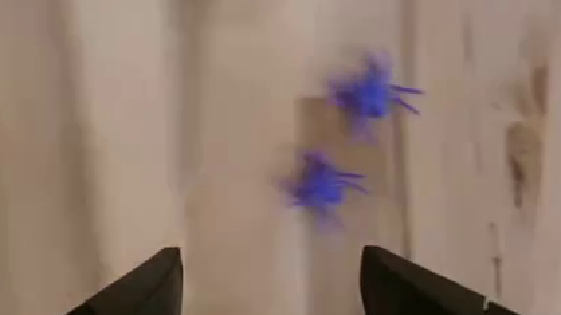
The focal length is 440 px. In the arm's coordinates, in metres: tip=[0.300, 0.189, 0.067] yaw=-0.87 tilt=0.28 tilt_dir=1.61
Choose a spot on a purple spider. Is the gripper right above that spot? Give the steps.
Purple spider: pixel (322, 184)
Spot straight below the gripper: (300, 204)
Gap right in the image ≈ 0.009 m
Gap up in the image ≈ 0.009 m
Image right, in the arm's axes = (cos(yaw), sin(yaw)) = (cos(-0.87), sin(-0.87)) = (0.645, -0.764)
Image up, in the arm's axes = (-sin(yaw), cos(yaw)) = (0.764, 0.645)
Move = gap right × image right + gap up × image up = 0.009 × (0.645, -0.764) + 0.009 × (0.764, 0.645) = (0.013, -0.001) m
Goal = tip + move = (0.300, 0.189) + (0.013, -0.001) = (0.313, 0.188) m
Length of the move = √(0.013² + (-0.001)²) = 0.013 m
Lined up (within 0.02 m)? 0.013 < 0.02, so yes
